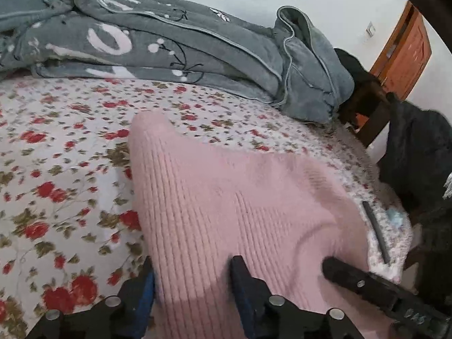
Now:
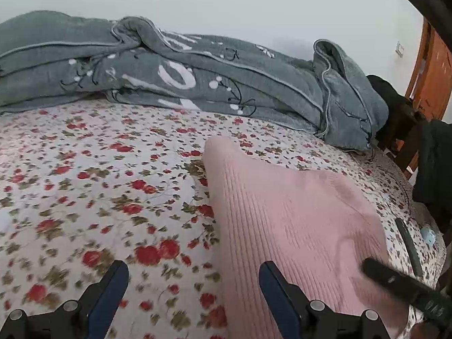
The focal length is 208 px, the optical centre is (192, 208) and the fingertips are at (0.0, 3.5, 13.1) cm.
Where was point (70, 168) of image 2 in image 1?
out of view
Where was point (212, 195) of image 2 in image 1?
[138, 198]
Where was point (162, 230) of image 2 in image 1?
[72, 261]
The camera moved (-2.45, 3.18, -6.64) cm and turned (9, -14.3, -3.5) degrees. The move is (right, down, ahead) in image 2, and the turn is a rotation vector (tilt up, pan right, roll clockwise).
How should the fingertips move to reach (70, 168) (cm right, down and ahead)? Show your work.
Same point in image 1: out of view, so can't triangulate
Depth by eye ≈ 25.4 cm
Right of the camera ≈ -17.3 cm
Down from the camera ≈ -5.6 cm
From the fingertips = (right, down, depth) - fingertips = (-17.3, -5.6, 25.4) - (0.0, 3.5, 13.1) = (-17.3, -9.1, 12.3) cm
Would closing now pinch that exact spot? no
